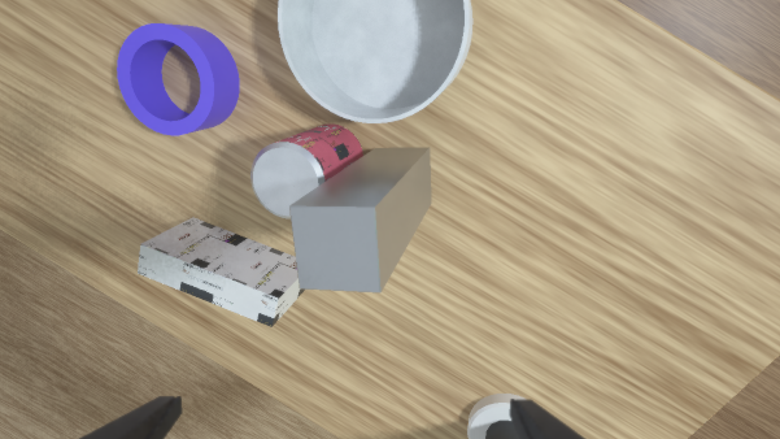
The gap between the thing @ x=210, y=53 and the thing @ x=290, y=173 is 0.08 meters.
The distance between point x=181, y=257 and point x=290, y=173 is 0.18 meters.
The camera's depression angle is 68°.
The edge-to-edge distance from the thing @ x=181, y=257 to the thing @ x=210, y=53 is 0.10 meters.
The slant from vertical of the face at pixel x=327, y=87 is 3°.
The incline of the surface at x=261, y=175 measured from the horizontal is 0°.
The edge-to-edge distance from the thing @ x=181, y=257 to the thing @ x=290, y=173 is 0.10 meters.
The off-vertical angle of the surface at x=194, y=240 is 0°.
